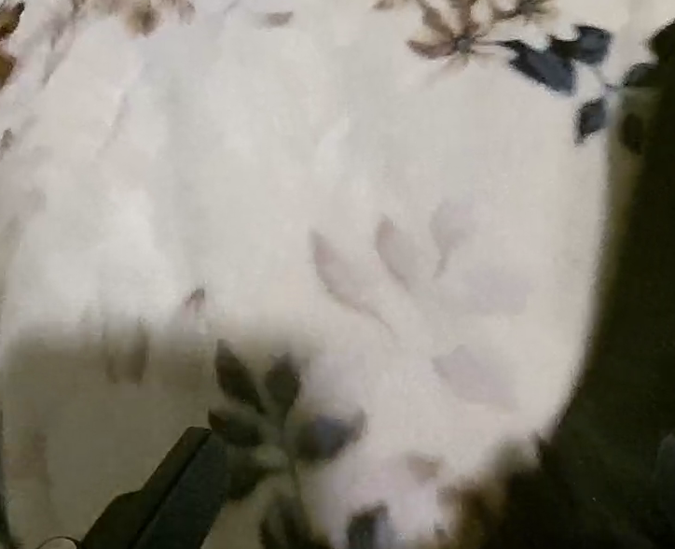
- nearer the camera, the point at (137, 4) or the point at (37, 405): The point at (37, 405).
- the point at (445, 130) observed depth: 0.187 m.
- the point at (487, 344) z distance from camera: 0.158 m.
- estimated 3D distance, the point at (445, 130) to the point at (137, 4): 0.162 m.
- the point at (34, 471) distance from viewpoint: 0.160 m.
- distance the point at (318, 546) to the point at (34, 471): 0.096 m.
